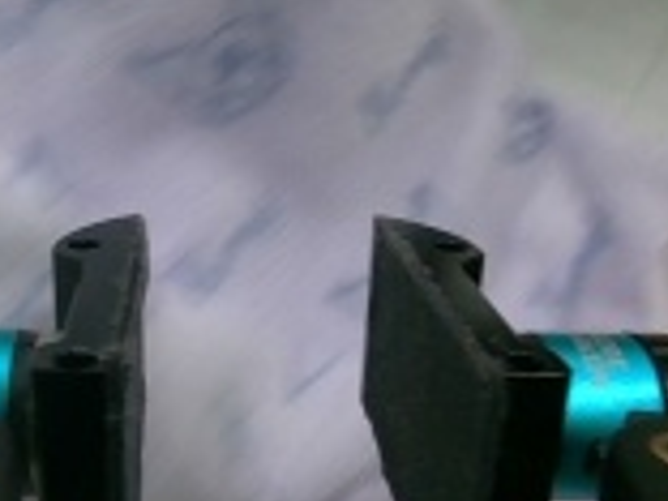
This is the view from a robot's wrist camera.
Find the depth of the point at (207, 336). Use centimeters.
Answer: 16.9 centimetres
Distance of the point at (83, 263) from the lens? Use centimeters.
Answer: 9.2 centimetres
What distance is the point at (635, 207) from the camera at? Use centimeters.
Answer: 21.2 centimetres
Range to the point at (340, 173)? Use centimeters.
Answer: 20.1 centimetres
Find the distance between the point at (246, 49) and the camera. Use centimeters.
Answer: 20.3 centimetres
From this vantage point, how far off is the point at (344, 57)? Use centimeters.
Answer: 20.8 centimetres
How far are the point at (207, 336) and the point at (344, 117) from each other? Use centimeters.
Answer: 6.2 centimetres
